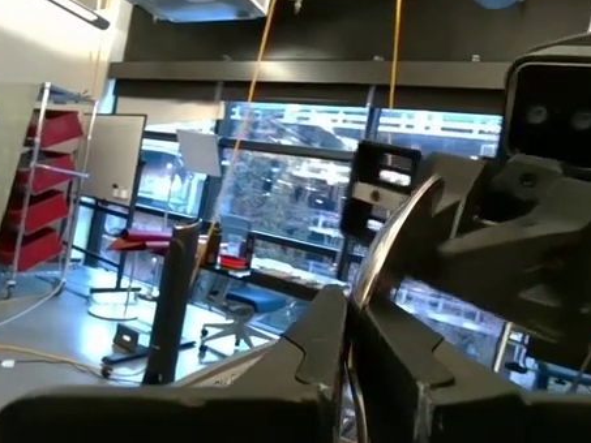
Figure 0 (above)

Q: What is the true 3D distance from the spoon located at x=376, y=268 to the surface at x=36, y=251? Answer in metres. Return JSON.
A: {"value_m": 4.09}
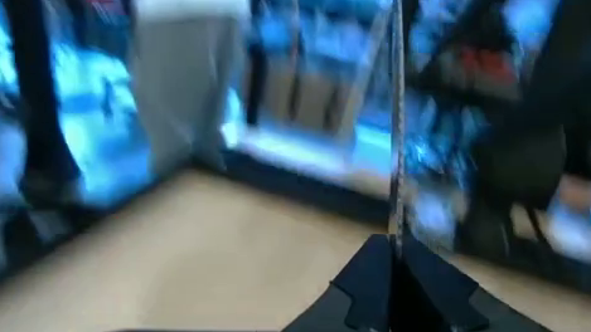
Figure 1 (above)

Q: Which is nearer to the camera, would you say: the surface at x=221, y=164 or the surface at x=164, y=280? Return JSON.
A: {"value": "surface at x=164, y=280"}
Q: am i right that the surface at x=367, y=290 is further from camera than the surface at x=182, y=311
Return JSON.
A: {"value": false}
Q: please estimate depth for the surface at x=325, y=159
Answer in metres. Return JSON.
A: {"value_m": 0.58}
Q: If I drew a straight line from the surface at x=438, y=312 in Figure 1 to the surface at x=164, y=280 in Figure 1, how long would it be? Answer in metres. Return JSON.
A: {"value_m": 0.32}
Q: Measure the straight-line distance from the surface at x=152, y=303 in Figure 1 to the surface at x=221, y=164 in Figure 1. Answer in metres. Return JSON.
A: {"value_m": 0.23}
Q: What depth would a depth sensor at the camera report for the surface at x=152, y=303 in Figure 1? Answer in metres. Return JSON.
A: {"value_m": 0.33}
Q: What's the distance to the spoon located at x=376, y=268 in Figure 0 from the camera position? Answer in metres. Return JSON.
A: {"value_m": 0.10}
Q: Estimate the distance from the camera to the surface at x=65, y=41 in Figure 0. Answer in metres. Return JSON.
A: {"value_m": 3.90}
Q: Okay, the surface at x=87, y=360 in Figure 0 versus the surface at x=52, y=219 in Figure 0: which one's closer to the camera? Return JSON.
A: {"value": "surface at x=87, y=360 in Figure 0"}
